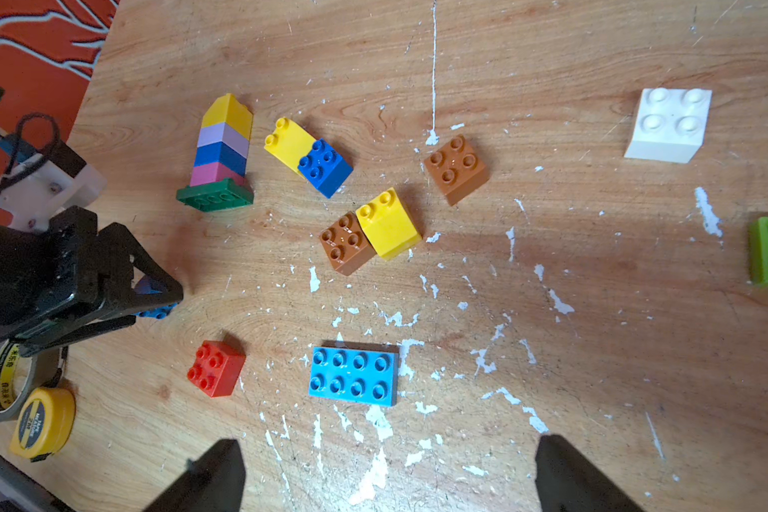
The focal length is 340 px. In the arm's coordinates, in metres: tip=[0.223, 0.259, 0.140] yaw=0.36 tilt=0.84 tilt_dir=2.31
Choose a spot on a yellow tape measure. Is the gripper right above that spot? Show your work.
Yellow tape measure: pixel (42, 422)
Where the gripper would land: (468, 412)
Offset right in the picture ≈ -0.404 m
Offset up in the picture ≈ -0.025 m
Picture right, in the arm's axes = (cos(yaw), sin(yaw)) = (cos(0.36), sin(0.36)) = (0.936, 0.352)
Picture up, in the arm's axes = (-sin(yaw), cos(yaw)) = (-0.352, 0.936)
Move = offset right × picture right + offset up × picture up = -0.404 × (0.936, 0.352) + (-0.025) × (-0.352, 0.936) = (-0.369, -0.166) m
Target = tip + move = (0.223, 0.259) + (-0.369, -0.166) = (-0.146, 0.093) m
Length of the move = √((-0.369)² + (-0.166)²) = 0.405 m
Lined up (within 0.02 m)? 0.405 ≥ 0.02, so no
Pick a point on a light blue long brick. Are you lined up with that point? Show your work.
Light blue long brick: pixel (354, 374)
Where the gripper would land: (468, 412)
Offset right in the picture ≈ -0.074 m
Offset up in the picture ≈ 0.020 m
Picture right, in the arm's axes = (cos(yaw), sin(yaw)) = (cos(0.36), sin(0.36)) = (0.936, 0.352)
Picture up, in the arm's axes = (-sin(yaw), cos(yaw)) = (-0.352, 0.936)
Move = offset right × picture right + offset up × picture up = -0.074 × (0.936, 0.352) + 0.020 × (-0.352, 0.936) = (-0.076, -0.007) m
Target = tip + move = (0.223, 0.259) + (-0.076, -0.007) = (0.147, 0.252) m
Length of the move = √((-0.076)² + (-0.007)²) = 0.076 m
Lined up (within 0.02 m)? 0.076 ≥ 0.02, so no
